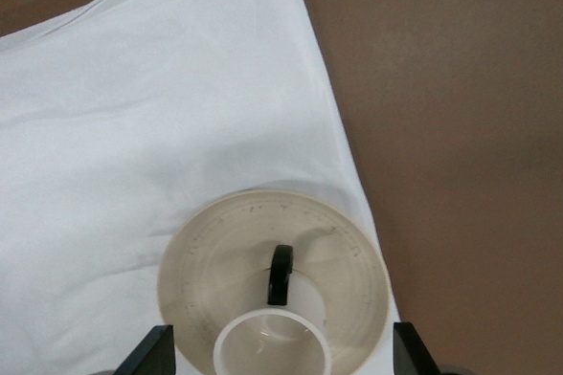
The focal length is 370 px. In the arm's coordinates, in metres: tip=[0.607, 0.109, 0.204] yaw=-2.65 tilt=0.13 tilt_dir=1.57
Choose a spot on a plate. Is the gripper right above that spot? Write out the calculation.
Plate: pixel (215, 253)
Where the gripper would land: (308, 209)
Gap right in the picture ≈ -0.094 m
Gap up in the picture ≈ -0.046 m
Picture right, in the arm's axes = (cos(yaw), sin(yaw)) = (cos(-2.65), sin(-2.65)) = (-0.882, -0.472)
Picture up, in the arm's axes = (-sin(yaw), cos(yaw)) = (0.472, -0.882)
Move = gap right × picture right + gap up × picture up = -0.094 × (-0.882, -0.472) + (-0.046) × (0.472, -0.882) = (0.061, 0.085) m
Goal = tip + move = (0.607, 0.109) + (0.061, 0.085) = (0.668, 0.194) m
Distance to move = √(0.061² + 0.085²) = 0.105 m
Lined up (within 0.02 m)? 0.105 ≥ 0.02, so no
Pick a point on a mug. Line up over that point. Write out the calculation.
Mug: pixel (273, 357)
Where the gripper would land: (308, 209)
Gap right in the picture ≈ -0.035 m
Gap up in the picture ≈ -0.147 m
Picture right, in the arm's axes = (cos(yaw), sin(yaw)) = (cos(-2.65), sin(-2.65)) = (-0.882, -0.472)
Picture up, in the arm's axes = (-sin(yaw), cos(yaw)) = (0.472, -0.882)
Move = gap right × picture right + gap up × picture up = -0.035 × (-0.882, -0.472) + (-0.147) × (0.472, -0.882) = (-0.039, 0.146) m
Goal = tip + move = (0.607, 0.109) + (-0.039, 0.146) = (0.568, 0.255) m
Distance to move = √((-0.039)² + 0.146²) = 0.151 m
Lined up to begin with (within 0.02 m)? 0.151 ≥ 0.02, so no
